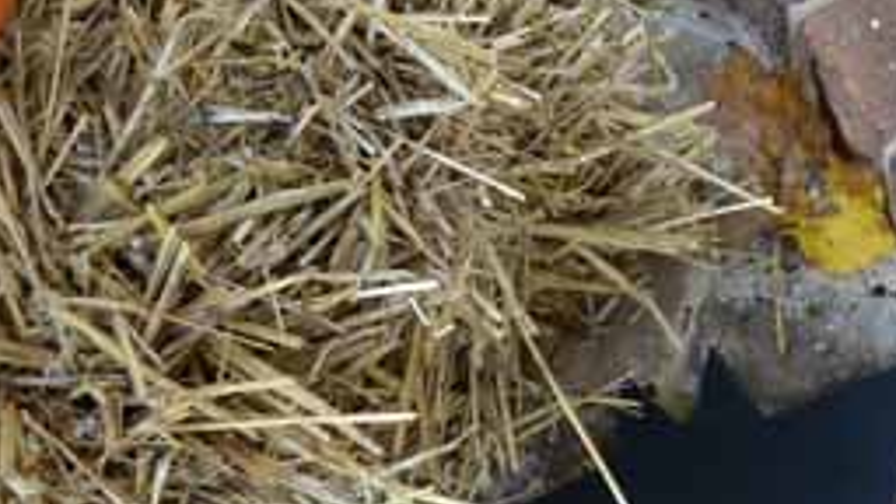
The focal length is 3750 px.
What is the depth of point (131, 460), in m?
1.47
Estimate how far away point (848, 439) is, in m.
1.62
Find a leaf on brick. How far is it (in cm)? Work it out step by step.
Location: (803, 166)
Endpoints: (722, 61), (873, 264)
Size in pixels = √((873 - 722)² + (264 - 61)²) = 253 px
Actual size ≈ 11.3 cm
Depth = focal length × actual size / size in pixels = 3750 × 11.3 / 253 = 167.5 cm
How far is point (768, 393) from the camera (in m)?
1.66
